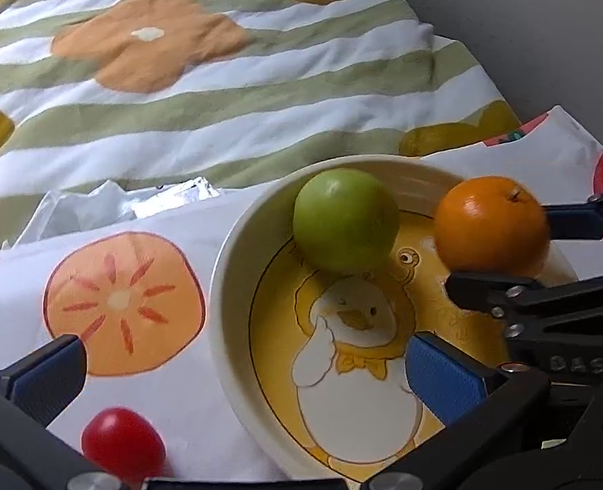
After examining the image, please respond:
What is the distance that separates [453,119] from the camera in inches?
25.99

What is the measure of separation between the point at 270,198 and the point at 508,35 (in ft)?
2.732

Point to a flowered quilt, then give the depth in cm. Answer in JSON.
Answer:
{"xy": [118, 57], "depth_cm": 65.7}

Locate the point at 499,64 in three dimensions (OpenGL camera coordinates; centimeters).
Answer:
(40.2, 35.1, -92.2)

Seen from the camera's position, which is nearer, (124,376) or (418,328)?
(124,376)

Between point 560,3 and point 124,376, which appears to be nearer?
point 124,376

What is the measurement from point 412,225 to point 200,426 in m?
0.165

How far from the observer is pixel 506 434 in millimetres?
79

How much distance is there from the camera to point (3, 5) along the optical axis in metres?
0.717

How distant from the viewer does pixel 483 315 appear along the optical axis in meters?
0.262

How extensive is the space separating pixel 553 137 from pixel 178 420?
0.340 meters

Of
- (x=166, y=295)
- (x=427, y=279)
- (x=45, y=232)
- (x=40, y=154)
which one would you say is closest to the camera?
(x=166, y=295)

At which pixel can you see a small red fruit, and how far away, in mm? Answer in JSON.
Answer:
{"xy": [122, 444], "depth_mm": 186}

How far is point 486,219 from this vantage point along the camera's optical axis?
22.4cm

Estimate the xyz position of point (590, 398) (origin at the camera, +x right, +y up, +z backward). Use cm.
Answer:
(6.0, -3.1, -8.9)

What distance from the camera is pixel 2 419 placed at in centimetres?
7.3

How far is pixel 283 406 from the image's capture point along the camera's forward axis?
22.3 centimetres

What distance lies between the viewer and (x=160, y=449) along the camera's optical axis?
0.196 m

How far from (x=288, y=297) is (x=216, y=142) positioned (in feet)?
1.229

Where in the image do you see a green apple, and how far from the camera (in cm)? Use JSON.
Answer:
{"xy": [345, 219], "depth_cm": 24.8}
